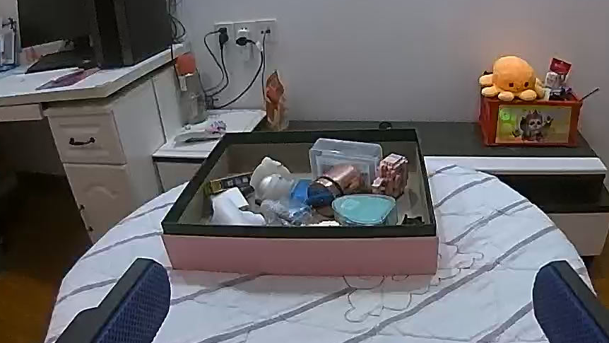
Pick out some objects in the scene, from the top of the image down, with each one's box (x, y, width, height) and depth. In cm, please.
orange octopus plush toy: [479, 56, 68, 47]; 128.1 cm
red storage box: [478, 95, 105, 51]; 130.4 cm
pink and black box: [162, 129, 277, 148]; 41.6 cm
clear plastic container: [310, 138, 73, 51]; 54.1 cm

